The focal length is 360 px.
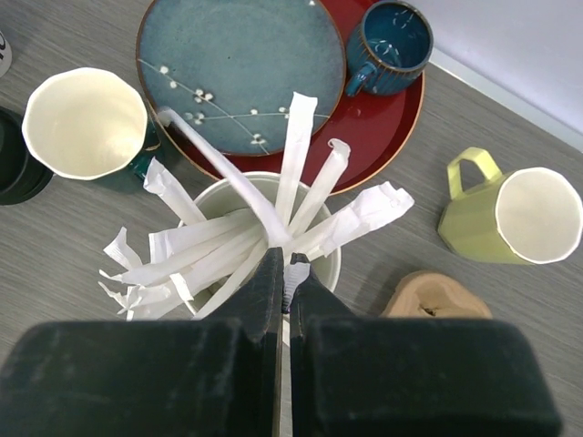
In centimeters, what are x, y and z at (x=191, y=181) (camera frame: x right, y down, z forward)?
(-10.5, -3.8, 36.9)

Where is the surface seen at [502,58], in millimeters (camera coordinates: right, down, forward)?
(249, -190, 420)

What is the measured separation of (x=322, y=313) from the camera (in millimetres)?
83

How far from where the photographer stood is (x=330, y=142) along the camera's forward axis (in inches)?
7.28

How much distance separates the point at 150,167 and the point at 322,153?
0.831 feet

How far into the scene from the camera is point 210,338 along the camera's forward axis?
33 millimetres

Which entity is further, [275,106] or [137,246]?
[275,106]

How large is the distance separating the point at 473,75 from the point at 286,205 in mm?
356

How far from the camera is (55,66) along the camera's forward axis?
36.4cm

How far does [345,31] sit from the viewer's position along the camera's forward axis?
1.301 feet

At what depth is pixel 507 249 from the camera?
291mm

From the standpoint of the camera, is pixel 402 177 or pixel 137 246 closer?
pixel 137 246

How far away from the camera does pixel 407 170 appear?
0.405 metres

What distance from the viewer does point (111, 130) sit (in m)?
0.332

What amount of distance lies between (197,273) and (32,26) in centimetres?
36.0

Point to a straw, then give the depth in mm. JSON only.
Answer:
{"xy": [260, 206], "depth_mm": 212}

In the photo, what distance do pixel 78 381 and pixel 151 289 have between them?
0.138 metres

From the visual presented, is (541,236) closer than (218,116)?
Yes
